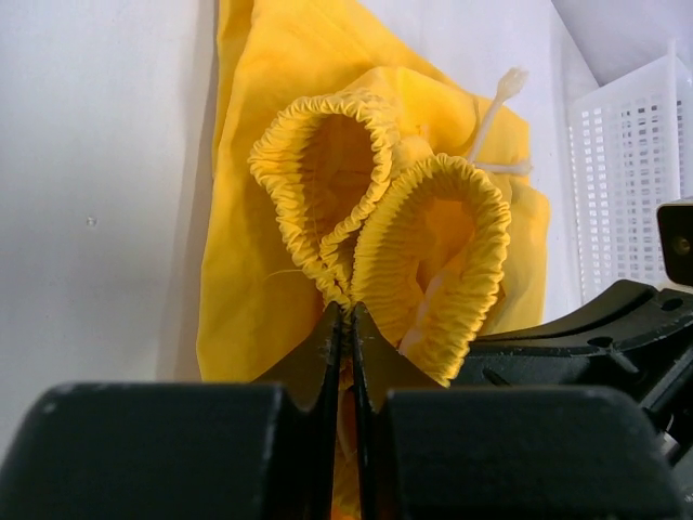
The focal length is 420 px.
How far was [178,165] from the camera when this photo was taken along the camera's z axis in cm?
15.3

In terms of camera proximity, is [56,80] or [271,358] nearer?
[56,80]

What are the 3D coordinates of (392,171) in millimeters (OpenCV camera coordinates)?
(15, -28, 134)

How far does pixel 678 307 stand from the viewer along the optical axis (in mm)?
185

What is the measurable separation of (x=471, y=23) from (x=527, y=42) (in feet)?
0.405

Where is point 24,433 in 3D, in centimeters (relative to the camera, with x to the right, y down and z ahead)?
(-2.5, 1.4, 3.2)

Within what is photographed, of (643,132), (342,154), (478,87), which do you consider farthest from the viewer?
(643,132)

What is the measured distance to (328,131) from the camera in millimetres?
147

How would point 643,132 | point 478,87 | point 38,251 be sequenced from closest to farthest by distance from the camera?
point 38,251, point 478,87, point 643,132

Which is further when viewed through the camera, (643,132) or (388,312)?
(643,132)

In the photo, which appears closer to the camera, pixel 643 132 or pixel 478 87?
pixel 478 87

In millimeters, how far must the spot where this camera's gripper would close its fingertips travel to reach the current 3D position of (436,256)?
39

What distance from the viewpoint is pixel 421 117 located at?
226 millimetres

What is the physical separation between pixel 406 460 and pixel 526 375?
155mm

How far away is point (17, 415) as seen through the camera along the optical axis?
0.118 metres

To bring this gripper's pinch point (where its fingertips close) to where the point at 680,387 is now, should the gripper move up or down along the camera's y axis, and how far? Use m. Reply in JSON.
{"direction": "down", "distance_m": 0.033}

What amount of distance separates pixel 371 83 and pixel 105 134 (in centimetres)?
11.1

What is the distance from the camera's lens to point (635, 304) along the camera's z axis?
7.64 inches

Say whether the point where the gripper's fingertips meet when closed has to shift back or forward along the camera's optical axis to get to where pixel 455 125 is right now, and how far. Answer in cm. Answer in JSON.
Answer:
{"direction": "forward", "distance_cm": 9.3}

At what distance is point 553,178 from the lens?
46.5 centimetres

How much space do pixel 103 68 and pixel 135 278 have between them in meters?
0.069

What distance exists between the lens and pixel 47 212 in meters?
0.124

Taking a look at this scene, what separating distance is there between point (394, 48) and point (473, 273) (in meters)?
0.150

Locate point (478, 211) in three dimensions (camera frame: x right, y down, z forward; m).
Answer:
(0.042, -0.015, 0.132)

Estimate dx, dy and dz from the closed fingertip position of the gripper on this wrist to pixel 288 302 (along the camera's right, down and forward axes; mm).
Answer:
(-21, 0, 16)

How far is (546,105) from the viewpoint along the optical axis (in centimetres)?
45.2

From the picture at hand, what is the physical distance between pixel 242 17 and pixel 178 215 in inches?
3.28
